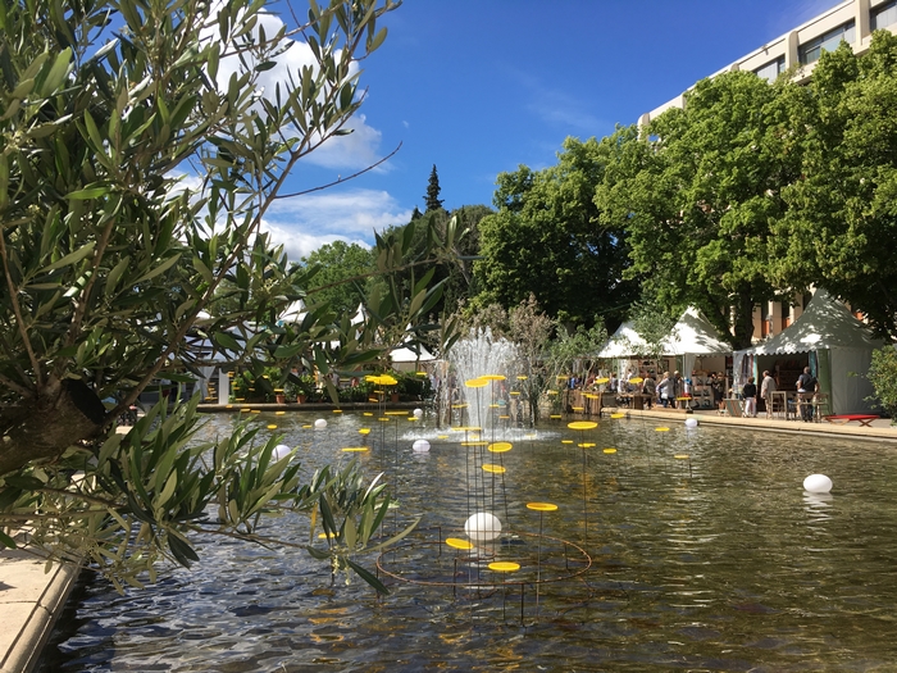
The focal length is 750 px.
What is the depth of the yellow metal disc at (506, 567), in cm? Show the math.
Opposite edges: (487, 566), (520, 566)
Actual span ≈ 29.9 cm
Apparent span = 520 - 487 = 33 px
Depth = focal length × actual span / apparent span = 750 × 29.9 / 33 = 679.5 cm
